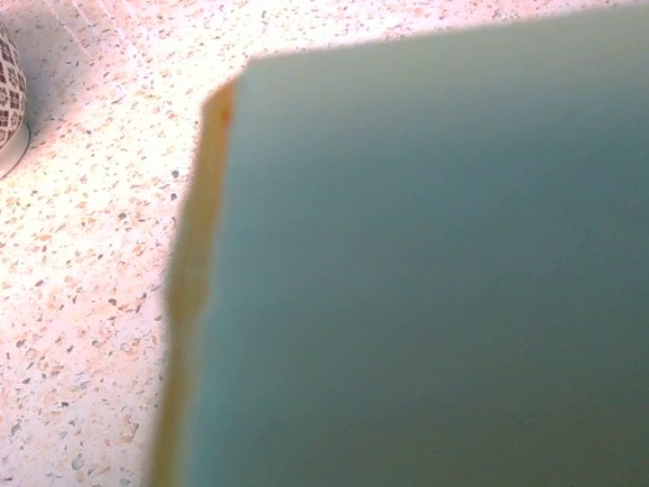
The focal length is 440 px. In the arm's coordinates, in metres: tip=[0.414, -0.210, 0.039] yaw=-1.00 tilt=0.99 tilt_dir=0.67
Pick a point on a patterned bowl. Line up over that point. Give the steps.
Patterned bowl: pixel (12, 131)
Where the gripper would land: (377, 445)
Gap right in the image: about -0.154 m
Gap up in the image: about 0.126 m
Image right, in the arm's axes = (cos(yaw), sin(yaw)) = (cos(-1.00), sin(-1.00)) = (0.540, -0.841)
Image up, in the arm's axes = (-sin(yaw), cos(yaw)) = (0.841, 0.540)
Move = gap right * image right + gap up * image up = -0.154 * (0.540, -0.841) + 0.126 * (0.841, 0.540) = (0.023, 0.198) m
Goal = tip + move = (0.414, -0.210) + (0.023, 0.198) = (0.437, -0.012) m
Distance to move = sqrt(0.023^2 + 0.198^2) = 0.199 m
Lined up before moving (within 0.02 m)? 0.199 >= 0.02, so no
